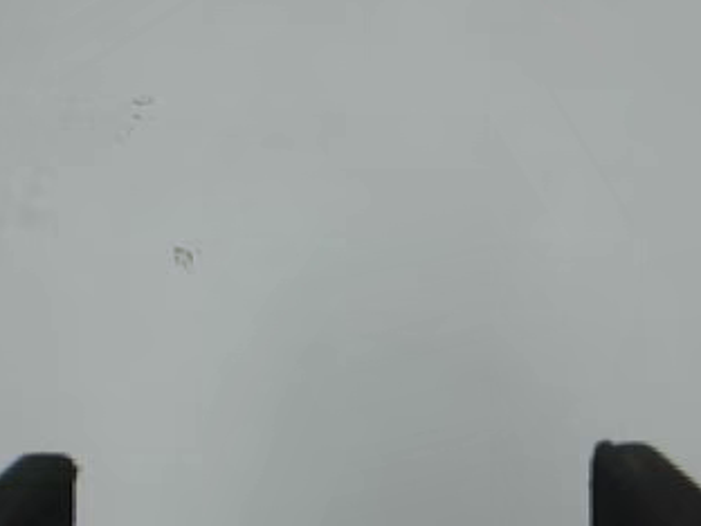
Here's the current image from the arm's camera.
The depth at the spot at pixel (149, 16) is 48.7 cm.
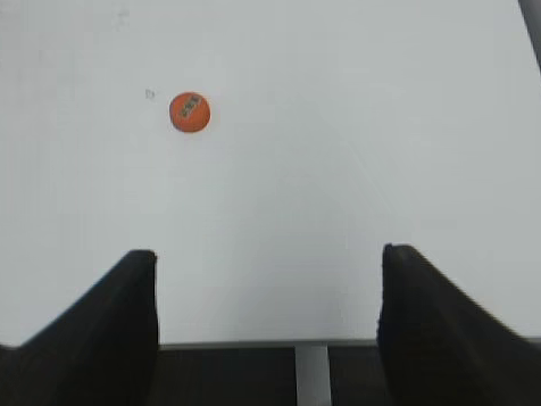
The depth at the spot at pixel (508, 184) is 40.4 cm.
